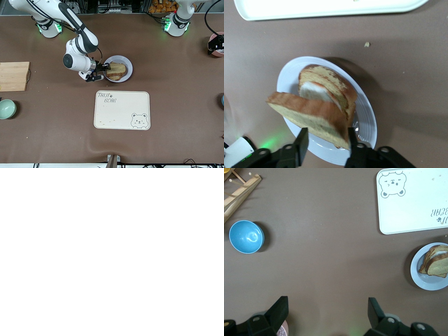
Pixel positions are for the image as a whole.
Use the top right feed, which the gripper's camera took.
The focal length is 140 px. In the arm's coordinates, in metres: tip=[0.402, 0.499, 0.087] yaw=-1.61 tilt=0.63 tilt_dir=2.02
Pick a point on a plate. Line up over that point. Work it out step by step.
Plate: pixel (367, 115)
Where the gripper would land: (328, 133)
Error right in the picture ~ 0.029 m
Error up in the picture ~ 0.003 m
Picture right, in the arm's axes = (cos(yaw), sin(yaw)) = (cos(-1.61), sin(-1.61)) = (-0.039, -0.999)
Picture up, in the arm's axes = (-sin(yaw), cos(yaw)) = (0.999, -0.039)
Move = error right * picture right + error up * picture up = 0.029 * (-0.039, -0.999) + 0.003 * (0.999, -0.039) = (0.002, -0.029) m
New position = tip + move = (0.402, 0.499) + (0.002, -0.029) = (0.404, 0.470) m
Length of the move = sqrt(0.002**2 + (-0.029)**2) = 0.029 m
Already lined up (within 0.02 m)? 0.029 >= 0.02, so no
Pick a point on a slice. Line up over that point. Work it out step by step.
Slice: pixel (311, 115)
Where the gripper would land: (328, 133)
Error right in the picture ~ -0.008 m
Error up in the picture ~ 0.033 m
Picture right, in the arm's axes = (cos(yaw), sin(yaw)) = (cos(-1.61), sin(-1.61)) = (-0.039, -0.999)
Picture up, in the arm's axes = (-sin(yaw), cos(yaw)) = (0.999, -0.039)
Move = error right * picture right + error up * picture up = -0.008 * (-0.039, -0.999) + 0.033 * (0.999, -0.039) = (0.033, 0.007) m
New position = tip + move = (0.402, 0.499) + (0.033, 0.007) = (0.435, 0.506) m
Length of the move = sqrt(0.033**2 + 0.007**2) = 0.034 m
Already lined up (within 0.02 m)? 0.034 >= 0.02, so no
